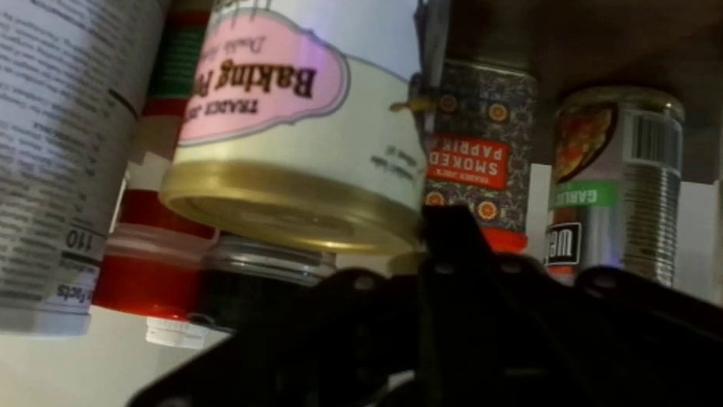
camera range to the point at <64, 15> (cm) ... 16.0
lens-to-point at <260, 61> distance (cm) ... 13.2
line length the point at <275, 80> to the point at <344, 16> (cm) ... 2.3
nearer the camera, the point at <344, 16> or the point at <179, 70> ... point at <344, 16>
